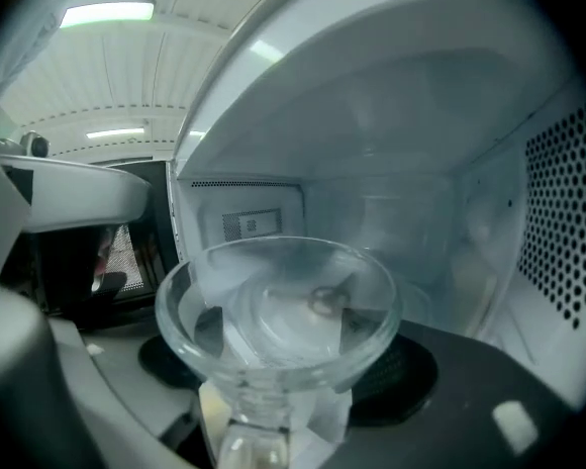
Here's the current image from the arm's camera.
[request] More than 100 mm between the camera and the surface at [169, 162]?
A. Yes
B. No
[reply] A. Yes
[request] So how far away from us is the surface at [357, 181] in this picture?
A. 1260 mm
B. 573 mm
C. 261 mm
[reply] C. 261 mm
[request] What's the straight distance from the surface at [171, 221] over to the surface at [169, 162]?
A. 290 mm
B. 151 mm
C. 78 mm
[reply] C. 78 mm
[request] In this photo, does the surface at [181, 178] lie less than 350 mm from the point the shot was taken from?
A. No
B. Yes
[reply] B. Yes
